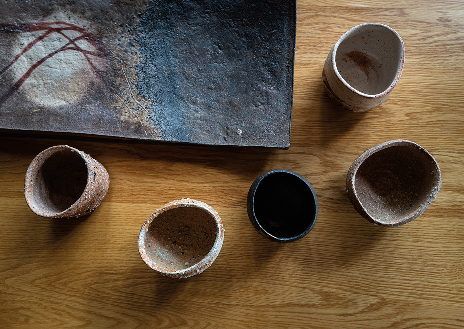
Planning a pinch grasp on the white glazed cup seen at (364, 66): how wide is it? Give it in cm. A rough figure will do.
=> 8 centimeters
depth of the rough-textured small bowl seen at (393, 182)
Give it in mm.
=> 364 millimeters
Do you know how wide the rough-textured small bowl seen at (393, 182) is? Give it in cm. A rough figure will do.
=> 10 centimeters
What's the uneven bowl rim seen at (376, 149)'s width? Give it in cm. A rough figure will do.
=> 9 centimeters
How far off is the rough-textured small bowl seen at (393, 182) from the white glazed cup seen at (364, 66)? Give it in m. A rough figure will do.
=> 0.13 meters
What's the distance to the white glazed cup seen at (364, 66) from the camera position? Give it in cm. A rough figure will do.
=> 38 centimeters
